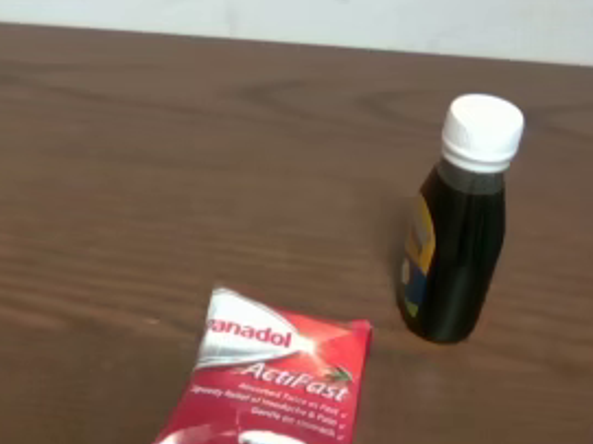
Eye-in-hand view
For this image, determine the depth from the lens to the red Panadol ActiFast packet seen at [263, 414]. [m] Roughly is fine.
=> About 0.25 m from the camera.
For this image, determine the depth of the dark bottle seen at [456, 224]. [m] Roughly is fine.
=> About 0.29 m from the camera.
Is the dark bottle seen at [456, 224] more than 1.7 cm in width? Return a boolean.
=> True
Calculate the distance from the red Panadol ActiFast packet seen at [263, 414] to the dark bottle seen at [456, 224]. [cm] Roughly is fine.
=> Just about 11 cm.
